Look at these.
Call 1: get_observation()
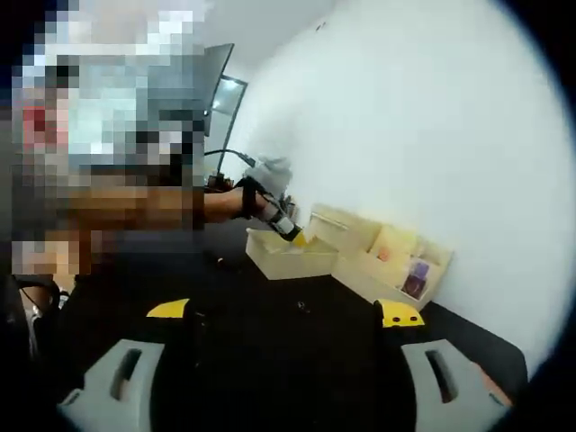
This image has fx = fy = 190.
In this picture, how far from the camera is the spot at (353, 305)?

Approximately 0.306 metres

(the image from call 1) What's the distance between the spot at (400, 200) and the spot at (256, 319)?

Approximately 0.500 metres

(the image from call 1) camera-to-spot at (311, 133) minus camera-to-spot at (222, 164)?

Approximately -1.553 metres

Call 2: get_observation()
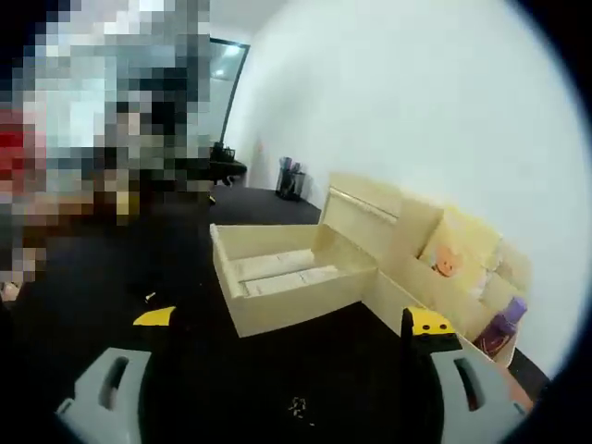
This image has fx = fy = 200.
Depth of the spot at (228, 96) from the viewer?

Approximately 2.014 metres

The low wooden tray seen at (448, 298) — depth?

Approximately 0.182 metres

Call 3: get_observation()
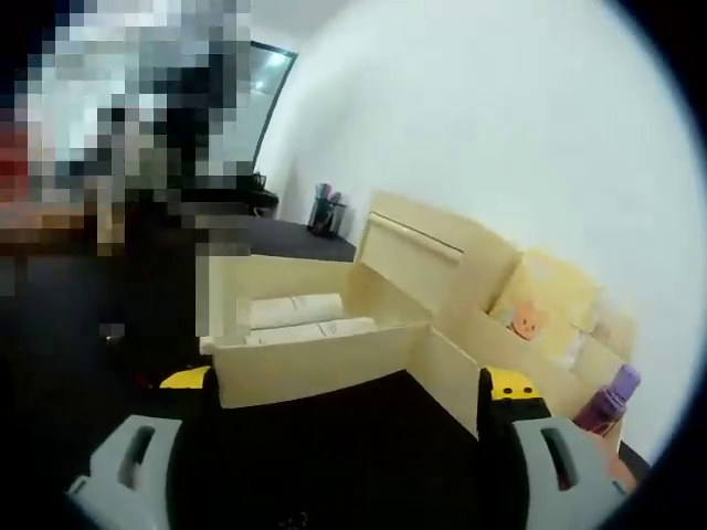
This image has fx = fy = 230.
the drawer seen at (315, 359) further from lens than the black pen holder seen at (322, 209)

Nope

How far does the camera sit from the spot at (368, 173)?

Approximately 0.619 metres

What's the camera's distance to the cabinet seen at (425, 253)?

Approximately 0.202 metres

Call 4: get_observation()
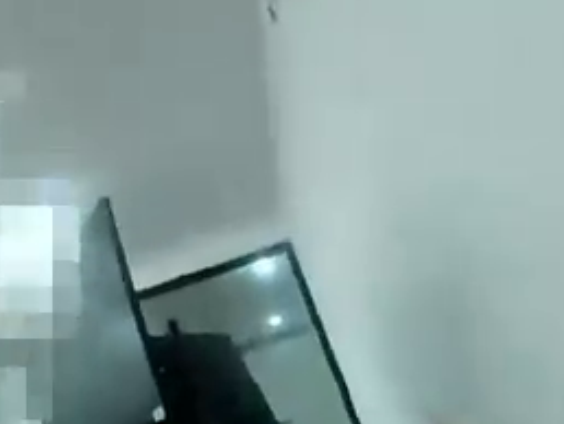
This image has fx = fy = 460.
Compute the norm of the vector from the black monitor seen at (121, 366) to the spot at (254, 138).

Approximately 1.643 metres

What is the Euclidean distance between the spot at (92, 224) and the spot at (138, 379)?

Approximately 0.279 metres

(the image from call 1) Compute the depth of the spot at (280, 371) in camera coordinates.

Approximately 0.143 metres

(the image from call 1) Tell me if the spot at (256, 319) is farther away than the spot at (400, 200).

Nope

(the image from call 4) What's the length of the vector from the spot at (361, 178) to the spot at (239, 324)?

Approximately 1.750 metres

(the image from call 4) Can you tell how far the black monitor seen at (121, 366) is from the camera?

Approximately 0.637 metres

